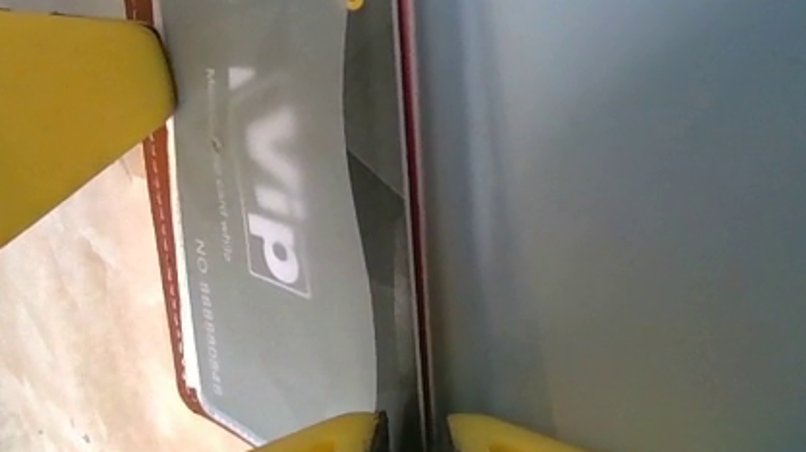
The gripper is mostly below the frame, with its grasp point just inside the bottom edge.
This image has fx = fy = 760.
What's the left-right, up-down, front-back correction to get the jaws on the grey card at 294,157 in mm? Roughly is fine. left by 16 millimeters, up by 28 millimeters, forward by 24 millimeters
